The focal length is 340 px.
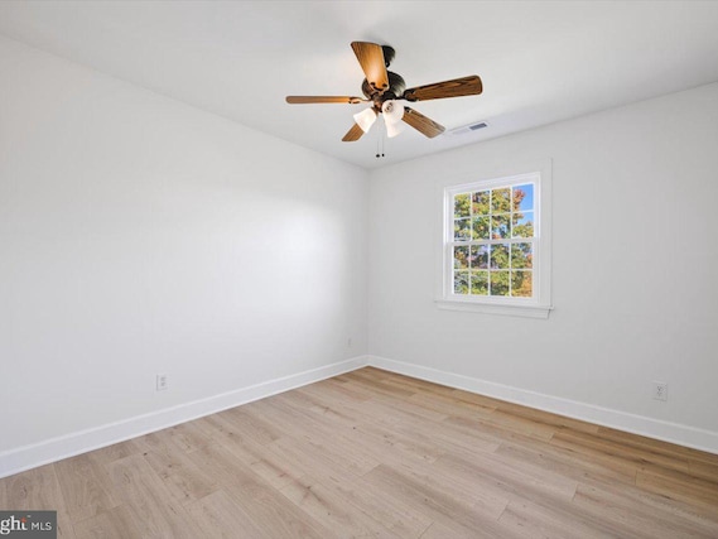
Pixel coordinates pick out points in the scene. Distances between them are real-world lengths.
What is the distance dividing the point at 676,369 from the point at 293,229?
3.51 metres

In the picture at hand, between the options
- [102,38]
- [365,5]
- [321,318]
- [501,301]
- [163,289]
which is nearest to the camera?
[365,5]

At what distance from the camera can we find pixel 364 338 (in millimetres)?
4540

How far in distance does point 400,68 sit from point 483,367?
2.80 metres

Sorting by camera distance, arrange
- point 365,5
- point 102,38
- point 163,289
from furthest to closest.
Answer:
1. point 163,289
2. point 102,38
3. point 365,5

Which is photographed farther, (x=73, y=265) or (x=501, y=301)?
(x=501, y=301)

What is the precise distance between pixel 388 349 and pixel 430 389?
2.84ft

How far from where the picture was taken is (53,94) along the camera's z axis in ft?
7.66

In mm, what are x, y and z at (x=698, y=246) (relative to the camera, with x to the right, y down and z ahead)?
(2430, -162, 2359)

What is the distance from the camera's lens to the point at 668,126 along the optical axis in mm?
2478

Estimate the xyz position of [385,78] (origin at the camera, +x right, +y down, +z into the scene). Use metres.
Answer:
(0.15, -1.07, 1.94)

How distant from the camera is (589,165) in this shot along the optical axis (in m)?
2.83

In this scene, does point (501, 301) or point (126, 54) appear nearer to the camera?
point (126, 54)

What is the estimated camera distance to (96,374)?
248 centimetres

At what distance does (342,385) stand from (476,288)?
5.86 ft

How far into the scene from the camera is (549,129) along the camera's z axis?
10.0 feet

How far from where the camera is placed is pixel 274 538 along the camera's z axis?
163cm

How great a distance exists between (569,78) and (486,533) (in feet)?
9.30

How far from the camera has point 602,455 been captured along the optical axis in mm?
2285

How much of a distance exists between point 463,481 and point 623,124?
2.92 m

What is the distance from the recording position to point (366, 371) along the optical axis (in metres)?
4.26

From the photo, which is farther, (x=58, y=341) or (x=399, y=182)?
(x=399, y=182)

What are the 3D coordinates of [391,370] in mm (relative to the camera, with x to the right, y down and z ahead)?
(418, 1255, 4271)
